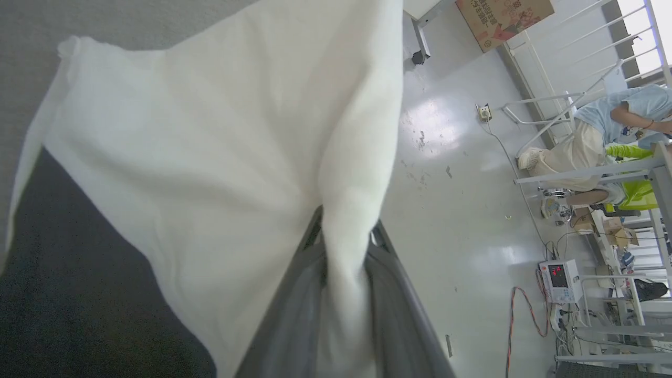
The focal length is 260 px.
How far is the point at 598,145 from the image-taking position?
5.526 ft

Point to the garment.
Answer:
(209,158)

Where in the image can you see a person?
(604,131)

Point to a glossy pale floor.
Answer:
(457, 199)
